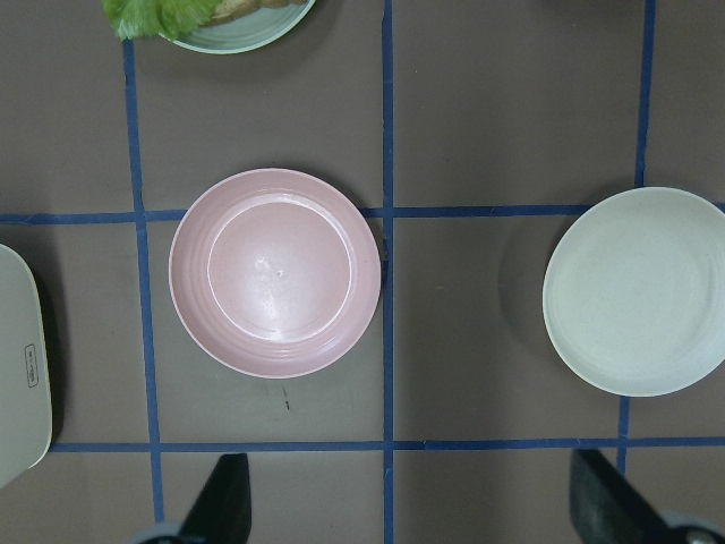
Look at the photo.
fingertip plane to the white plate near x=636, y=294 (inches): 14.2
the pink plate near x=275, y=261 in-plane gripper correction (inches): left: 4.1, then up: 1.1
lateral correction for the white plate near x=636, y=294: right
approach-axis distance from fingertips to the pink plate near x=275, y=261 (inches): 14.4
